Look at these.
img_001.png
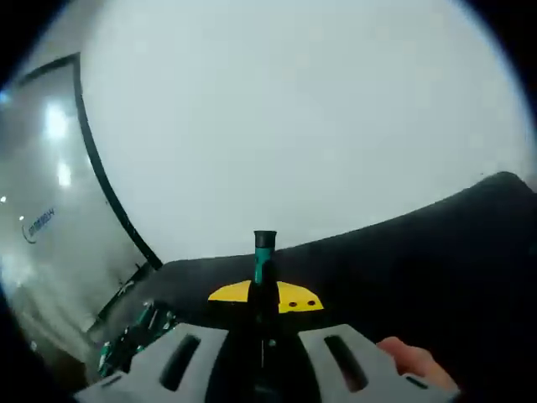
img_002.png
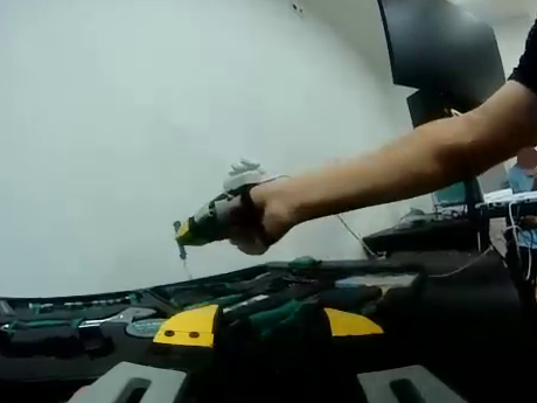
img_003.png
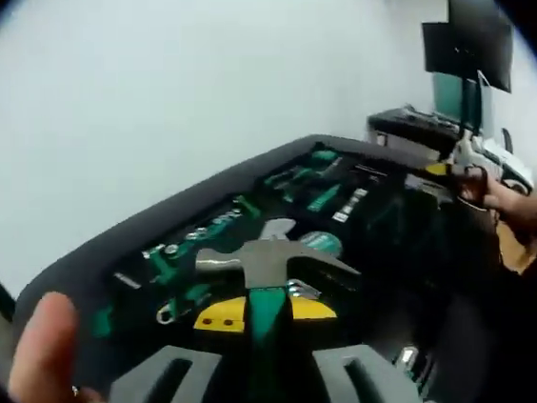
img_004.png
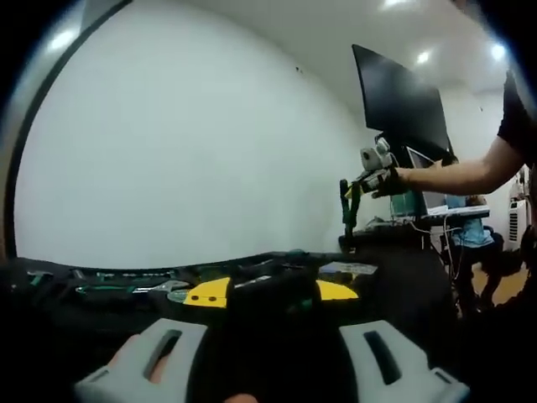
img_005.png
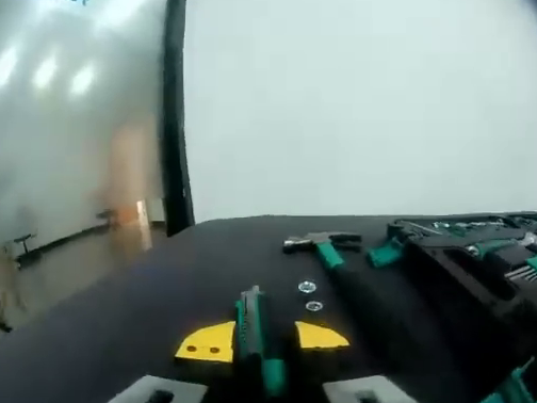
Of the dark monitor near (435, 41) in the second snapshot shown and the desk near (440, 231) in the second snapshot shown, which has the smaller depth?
The dark monitor.
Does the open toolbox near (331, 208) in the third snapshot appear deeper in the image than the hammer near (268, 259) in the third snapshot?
Yes.
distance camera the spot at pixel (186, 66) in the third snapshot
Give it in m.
0.374 m.
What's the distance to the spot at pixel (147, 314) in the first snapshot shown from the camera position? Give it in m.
0.290 m.
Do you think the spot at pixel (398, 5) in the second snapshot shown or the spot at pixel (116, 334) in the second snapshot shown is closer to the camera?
The spot at pixel (116, 334) in the second snapshot shown.
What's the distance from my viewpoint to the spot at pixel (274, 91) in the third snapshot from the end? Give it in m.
0.589 m.
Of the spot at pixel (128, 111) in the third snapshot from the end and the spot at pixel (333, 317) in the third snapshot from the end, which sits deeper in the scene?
The spot at pixel (128, 111) in the third snapshot from the end.
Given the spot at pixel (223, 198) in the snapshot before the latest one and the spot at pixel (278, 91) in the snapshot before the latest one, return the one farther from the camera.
The spot at pixel (278, 91) in the snapshot before the latest one.
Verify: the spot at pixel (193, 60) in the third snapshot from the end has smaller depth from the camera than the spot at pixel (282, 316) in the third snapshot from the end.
No.
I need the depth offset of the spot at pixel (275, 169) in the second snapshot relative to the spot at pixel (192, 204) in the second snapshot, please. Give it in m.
0.240 m.
